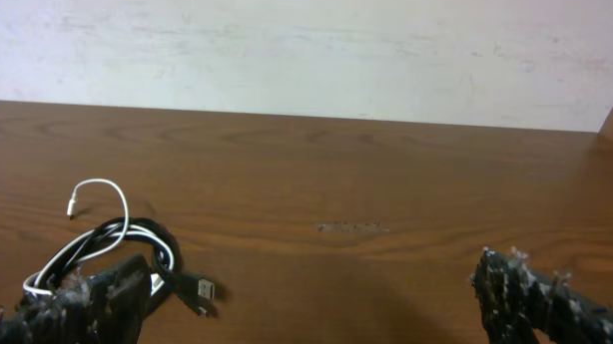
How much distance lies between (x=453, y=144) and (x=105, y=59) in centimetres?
61.3

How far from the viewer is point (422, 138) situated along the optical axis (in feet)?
1.803

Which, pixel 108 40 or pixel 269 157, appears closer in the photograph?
pixel 269 157

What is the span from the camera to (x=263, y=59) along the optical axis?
55.3 centimetres

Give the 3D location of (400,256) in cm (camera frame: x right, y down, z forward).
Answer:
(9.4, 8.4, 32.1)

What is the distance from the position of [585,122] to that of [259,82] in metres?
0.612

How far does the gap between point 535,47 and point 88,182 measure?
0.708 metres

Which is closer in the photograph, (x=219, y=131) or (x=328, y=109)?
(x=219, y=131)

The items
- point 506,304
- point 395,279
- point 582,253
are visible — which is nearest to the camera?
point 506,304

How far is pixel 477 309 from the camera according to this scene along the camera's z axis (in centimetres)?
27.5

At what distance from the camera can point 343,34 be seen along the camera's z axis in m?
0.530

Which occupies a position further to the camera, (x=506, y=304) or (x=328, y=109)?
(x=328, y=109)

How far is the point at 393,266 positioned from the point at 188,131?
0.391 metres

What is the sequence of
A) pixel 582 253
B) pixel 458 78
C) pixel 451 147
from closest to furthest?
pixel 582 253
pixel 451 147
pixel 458 78

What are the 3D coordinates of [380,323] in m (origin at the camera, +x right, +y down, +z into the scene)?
(0.060, 0.122, 0.260)

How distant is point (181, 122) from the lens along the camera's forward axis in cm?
56.2

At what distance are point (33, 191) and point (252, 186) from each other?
26.1 centimetres

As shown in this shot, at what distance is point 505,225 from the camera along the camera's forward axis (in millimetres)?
369

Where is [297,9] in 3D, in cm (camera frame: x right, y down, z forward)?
(-1.5, -25.9, 51.2)

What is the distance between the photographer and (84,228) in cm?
33.8

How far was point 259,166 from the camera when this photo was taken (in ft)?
1.488

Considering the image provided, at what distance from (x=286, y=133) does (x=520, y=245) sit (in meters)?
0.359

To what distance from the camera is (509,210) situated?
39.3 cm
